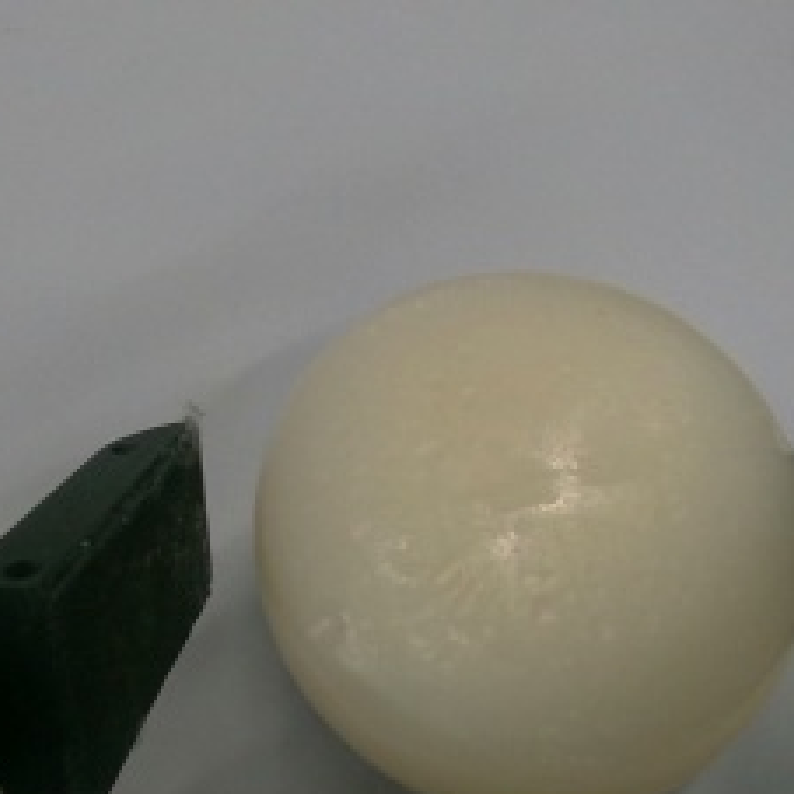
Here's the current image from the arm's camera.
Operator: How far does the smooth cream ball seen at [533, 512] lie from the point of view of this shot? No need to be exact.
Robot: The depth is 8 centimeters.
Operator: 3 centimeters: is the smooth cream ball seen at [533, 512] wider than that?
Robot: Yes
